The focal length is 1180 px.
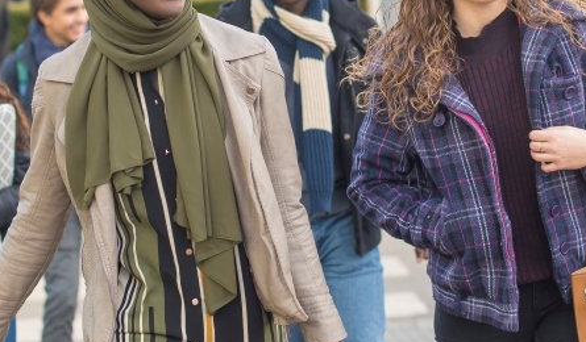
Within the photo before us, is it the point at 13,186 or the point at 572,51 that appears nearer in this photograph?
the point at 572,51

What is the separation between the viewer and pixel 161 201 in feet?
9.49

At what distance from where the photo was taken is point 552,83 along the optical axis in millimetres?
3061

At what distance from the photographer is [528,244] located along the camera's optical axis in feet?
10.2

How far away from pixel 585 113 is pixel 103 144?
1252 millimetres

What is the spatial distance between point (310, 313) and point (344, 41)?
4.94 ft

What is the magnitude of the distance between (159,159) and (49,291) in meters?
2.79

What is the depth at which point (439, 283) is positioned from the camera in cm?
323

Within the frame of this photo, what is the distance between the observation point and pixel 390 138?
3.28 m

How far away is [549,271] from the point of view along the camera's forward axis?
3.11 m

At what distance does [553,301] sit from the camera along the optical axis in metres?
3.12

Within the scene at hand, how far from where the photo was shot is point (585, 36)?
3136 millimetres

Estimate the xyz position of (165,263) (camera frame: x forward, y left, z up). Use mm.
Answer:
(2896, 314, -228)

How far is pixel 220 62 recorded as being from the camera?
2985 mm

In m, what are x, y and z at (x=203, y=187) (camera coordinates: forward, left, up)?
(2.86, 0.22, -0.04)

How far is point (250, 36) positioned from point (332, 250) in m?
1.25

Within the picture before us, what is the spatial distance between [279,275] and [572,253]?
0.75 m

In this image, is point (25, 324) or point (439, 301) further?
point (25, 324)

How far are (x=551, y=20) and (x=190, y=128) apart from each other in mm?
1003

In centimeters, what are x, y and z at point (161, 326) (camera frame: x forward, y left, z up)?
(288, 32, -38)

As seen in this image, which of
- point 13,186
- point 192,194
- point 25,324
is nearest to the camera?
point 192,194

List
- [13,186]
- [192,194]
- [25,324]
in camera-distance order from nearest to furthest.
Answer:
[192,194]
[13,186]
[25,324]
